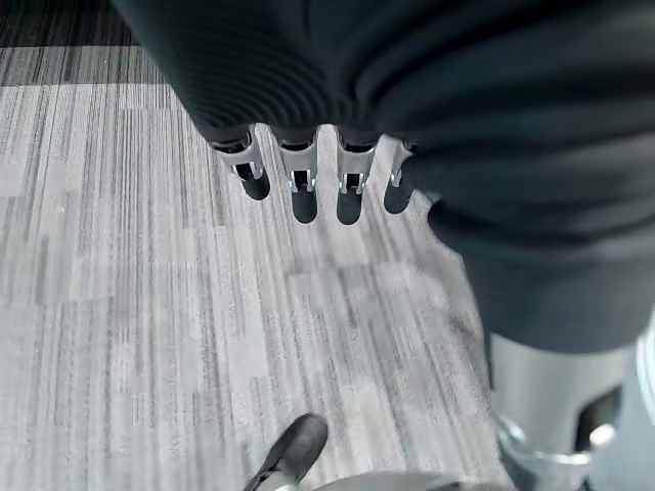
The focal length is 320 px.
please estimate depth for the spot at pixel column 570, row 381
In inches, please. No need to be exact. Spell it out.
Three inches
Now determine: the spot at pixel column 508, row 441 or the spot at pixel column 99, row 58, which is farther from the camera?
The spot at pixel column 99, row 58
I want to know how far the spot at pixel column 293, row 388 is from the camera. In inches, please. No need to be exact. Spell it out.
Twenty-one inches
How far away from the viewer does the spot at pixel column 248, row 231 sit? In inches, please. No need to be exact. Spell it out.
Twenty-five inches
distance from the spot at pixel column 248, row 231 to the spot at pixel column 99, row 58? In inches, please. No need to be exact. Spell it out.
Twenty inches
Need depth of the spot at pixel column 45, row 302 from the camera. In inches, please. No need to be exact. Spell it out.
Twenty inches
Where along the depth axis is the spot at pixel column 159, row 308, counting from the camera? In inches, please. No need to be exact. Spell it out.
Twenty-two inches
